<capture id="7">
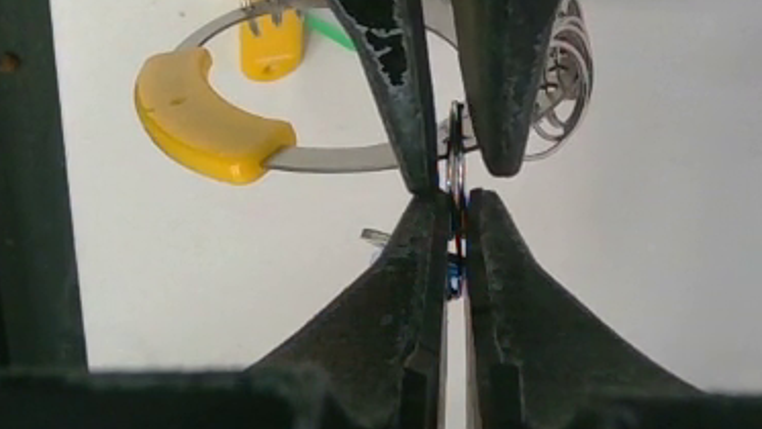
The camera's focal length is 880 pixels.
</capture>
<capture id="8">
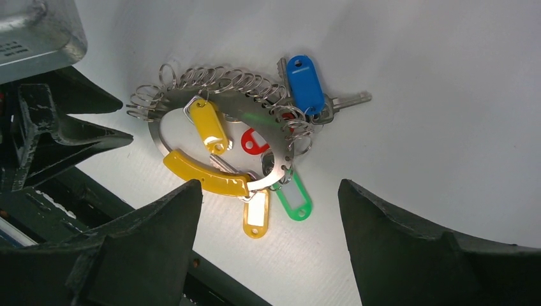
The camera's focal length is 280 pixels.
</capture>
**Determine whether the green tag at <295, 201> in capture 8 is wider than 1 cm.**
yep

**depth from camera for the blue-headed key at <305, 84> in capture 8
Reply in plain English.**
Looking through the camera, the blue-headed key at <305, 84> in capture 8 is about 21.5 cm away.

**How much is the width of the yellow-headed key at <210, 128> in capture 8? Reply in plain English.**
The real-world width of the yellow-headed key at <210, 128> in capture 8 is close to 2.0 cm.

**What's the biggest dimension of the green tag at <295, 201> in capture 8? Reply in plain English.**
The longest visible dimension of the green tag at <295, 201> in capture 8 is 3.4 cm.

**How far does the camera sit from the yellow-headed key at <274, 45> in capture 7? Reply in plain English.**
The estimated depth of the yellow-headed key at <274, 45> in capture 7 from the camera is 31.9 cm.

